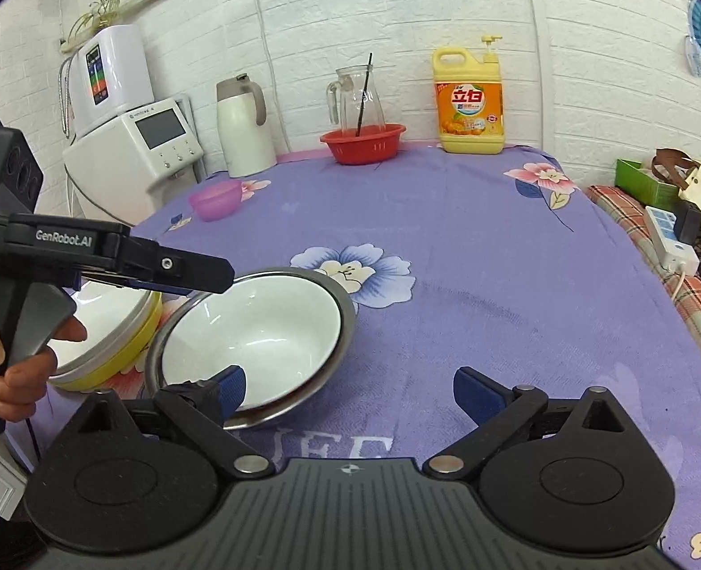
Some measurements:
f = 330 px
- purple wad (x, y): Not found.
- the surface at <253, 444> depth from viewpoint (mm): 172
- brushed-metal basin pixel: <337, 352>
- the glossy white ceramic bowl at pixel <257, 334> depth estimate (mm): 223
